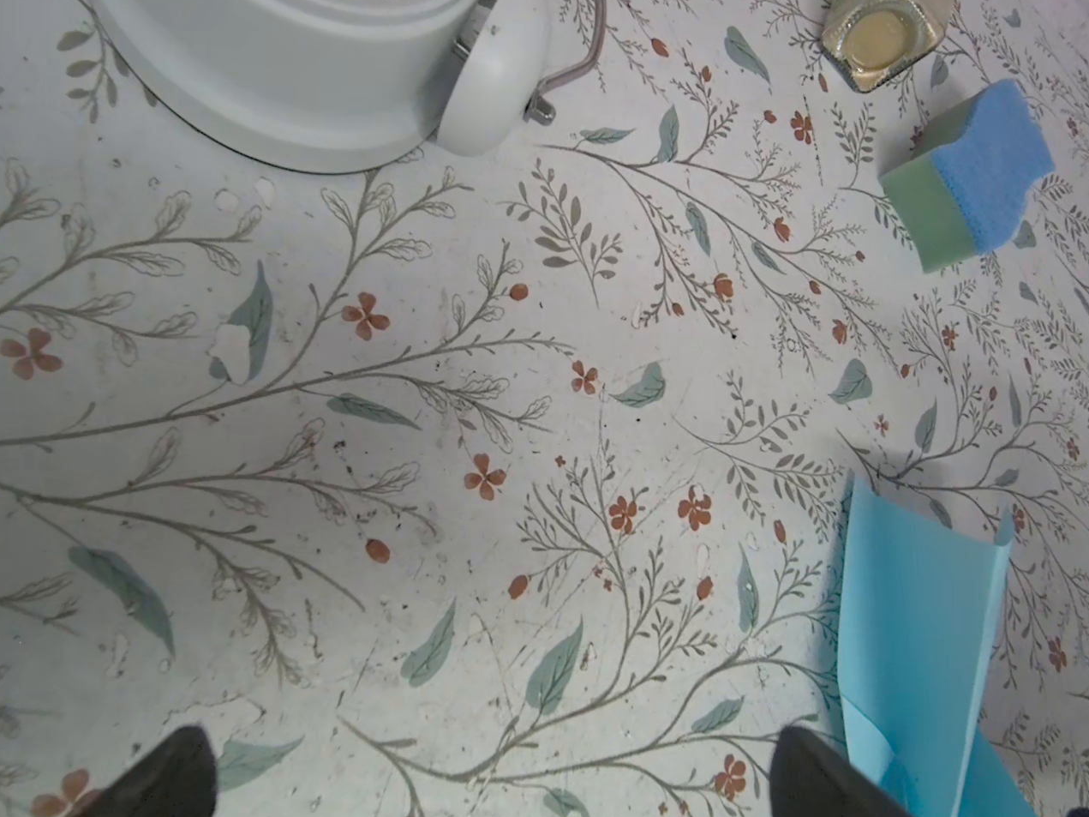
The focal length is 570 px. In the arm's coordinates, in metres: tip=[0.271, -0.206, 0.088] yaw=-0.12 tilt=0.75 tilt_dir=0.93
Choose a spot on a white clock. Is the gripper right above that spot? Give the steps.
White clock: pixel (296, 38)
Where the gripper would land: (363, 662)
Offset right in the image ~ -0.032 m
Offset up in the image ~ 0.144 m
Image right, in the arm's axes = (cos(yaw), sin(yaw)) = (cos(-0.12), sin(-0.12)) = (0.993, -0.120)
Image up, in the arm's axes = (-sin(yaw), cos(yaw)) = (0.120, 0.993)
Move = offset right * image right + offset up * image up = -0.032 * (0.993, -0.120) + 0.144 * (0.120, 0.993) = (-0.014, 0.147) m
New position = tip + move = (0.271, -0.206) + (-0.014, 0.147) = (0.257, -0.059) m
Distance to move = sqrt((-0.014)**2 + 0.147**2) = 0.148 m
Lined up (within 0.02 m)? 0.148 >= 0.02, so no
